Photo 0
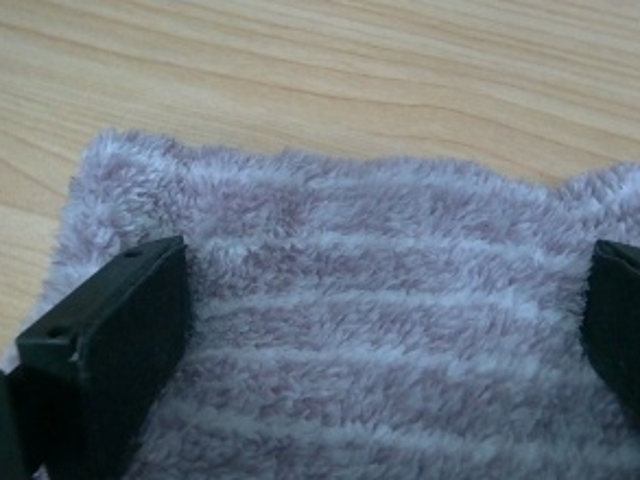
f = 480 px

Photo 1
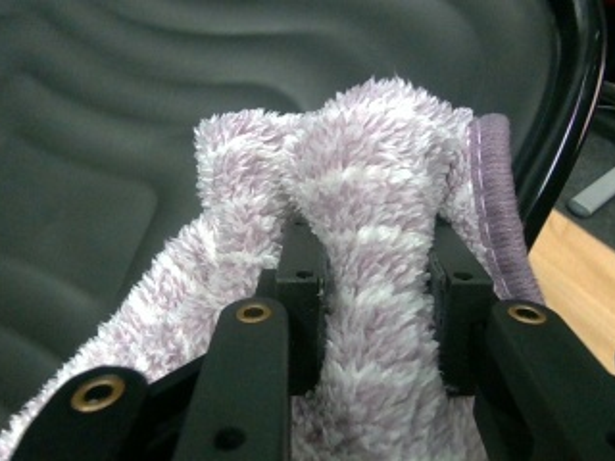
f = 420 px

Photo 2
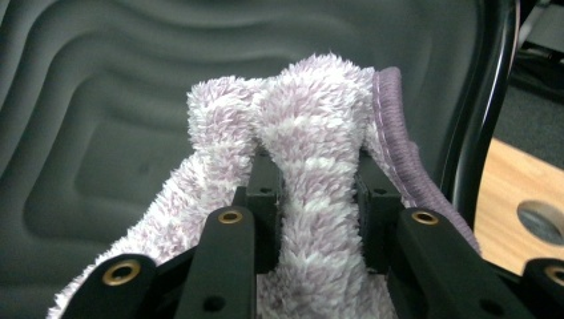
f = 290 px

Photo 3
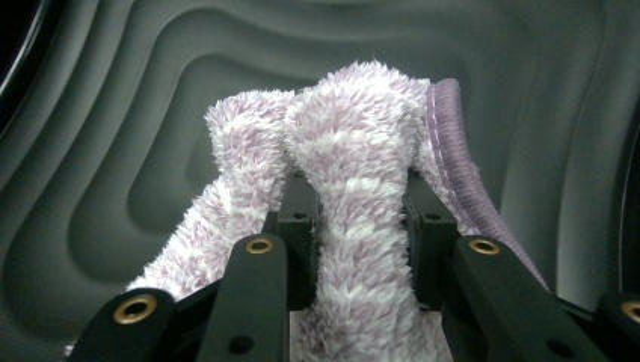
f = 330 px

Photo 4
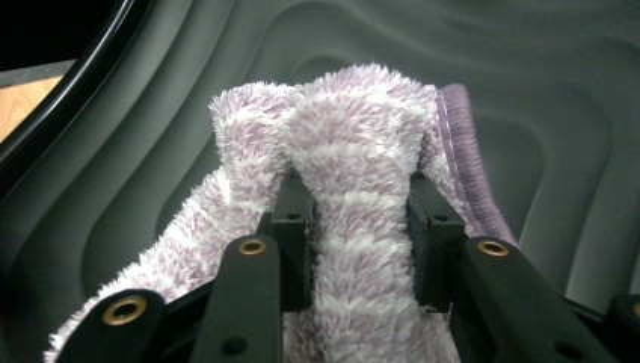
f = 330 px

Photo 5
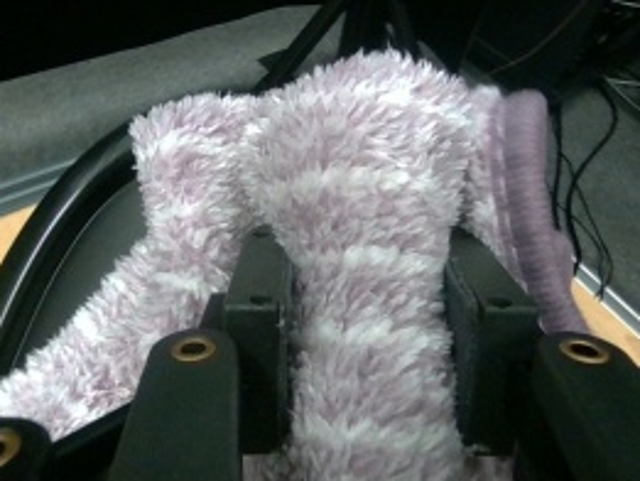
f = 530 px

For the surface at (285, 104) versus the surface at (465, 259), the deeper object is the surface at (285, 104).
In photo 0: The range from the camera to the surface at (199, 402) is 88 mm.
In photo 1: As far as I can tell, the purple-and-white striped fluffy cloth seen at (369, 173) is 95 mm from the camera.
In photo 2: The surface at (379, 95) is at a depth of 112 mm.
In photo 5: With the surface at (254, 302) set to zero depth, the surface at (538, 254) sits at 34 mm.
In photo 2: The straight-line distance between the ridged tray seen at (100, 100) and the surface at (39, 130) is 33 mm.
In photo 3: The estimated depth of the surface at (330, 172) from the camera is 97 mm.
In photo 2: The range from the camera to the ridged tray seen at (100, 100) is 148 mm.
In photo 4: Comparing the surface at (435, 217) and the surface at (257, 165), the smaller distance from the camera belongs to the surface at (435, 217).
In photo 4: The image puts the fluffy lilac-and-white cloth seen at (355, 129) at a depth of 98 mm.
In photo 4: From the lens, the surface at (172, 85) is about 139 mm away.
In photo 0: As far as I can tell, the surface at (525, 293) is 97 mm from the camera.
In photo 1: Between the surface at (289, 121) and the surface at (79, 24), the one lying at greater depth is the surface at (79, 24).
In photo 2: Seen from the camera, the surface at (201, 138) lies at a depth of 121 mm.
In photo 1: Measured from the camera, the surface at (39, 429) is 55 mm away.
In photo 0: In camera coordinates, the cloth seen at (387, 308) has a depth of 95 mm.
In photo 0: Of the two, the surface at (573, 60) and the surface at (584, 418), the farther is the surface at (573, 60).
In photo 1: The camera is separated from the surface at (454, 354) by 82 mm.
